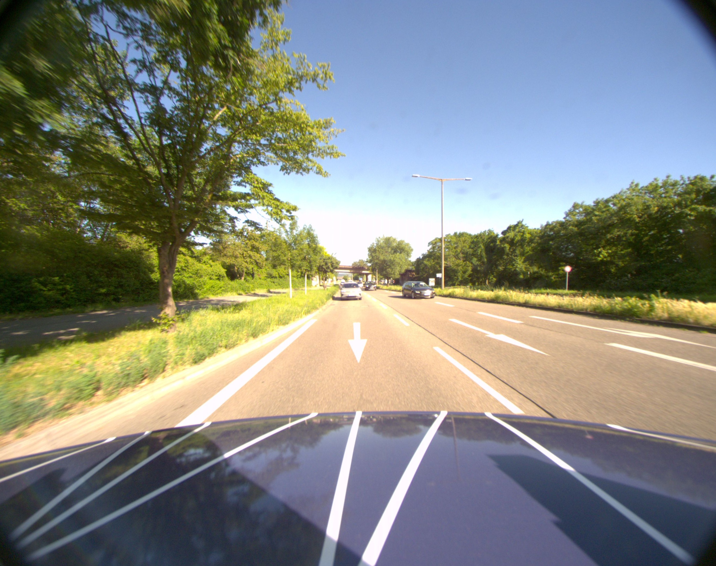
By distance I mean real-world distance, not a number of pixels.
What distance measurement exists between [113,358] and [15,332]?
5.69 m

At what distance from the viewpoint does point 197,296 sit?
20.1 metres

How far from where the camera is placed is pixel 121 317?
11.0 meters

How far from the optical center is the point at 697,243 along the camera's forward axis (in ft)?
69.7

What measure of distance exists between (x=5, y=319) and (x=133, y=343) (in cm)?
748

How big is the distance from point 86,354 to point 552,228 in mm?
41619

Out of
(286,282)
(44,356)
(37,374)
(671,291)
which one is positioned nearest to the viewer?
(37,374)

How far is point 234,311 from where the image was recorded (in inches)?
496

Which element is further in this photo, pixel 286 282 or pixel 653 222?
pixel 286 282

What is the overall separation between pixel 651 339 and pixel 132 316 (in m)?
19.3

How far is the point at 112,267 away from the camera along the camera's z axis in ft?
43.9

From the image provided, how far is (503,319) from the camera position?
39.6 feet

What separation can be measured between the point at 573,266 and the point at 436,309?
2792 centimetres

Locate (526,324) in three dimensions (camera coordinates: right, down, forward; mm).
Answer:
(7030, 1623, 10586)

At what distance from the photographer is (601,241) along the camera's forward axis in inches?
1041

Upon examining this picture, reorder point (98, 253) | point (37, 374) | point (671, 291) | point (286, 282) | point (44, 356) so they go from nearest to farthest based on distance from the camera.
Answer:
1. point (37, 374)
2. point (44, 356)
3. point (98, 253)
4. point (671, 291)
5. point (286, 282)

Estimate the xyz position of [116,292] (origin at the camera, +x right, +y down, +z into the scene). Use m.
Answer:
(-12.85, 0.36, 13.28)

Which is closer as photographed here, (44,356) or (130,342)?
(44,356)

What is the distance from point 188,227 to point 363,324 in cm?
757

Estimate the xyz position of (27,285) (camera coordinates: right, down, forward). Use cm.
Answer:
(-1290, -2, 977)

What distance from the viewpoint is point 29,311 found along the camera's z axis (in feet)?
33.3

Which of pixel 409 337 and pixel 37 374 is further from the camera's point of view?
pixel 409 337

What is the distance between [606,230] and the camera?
25.2m
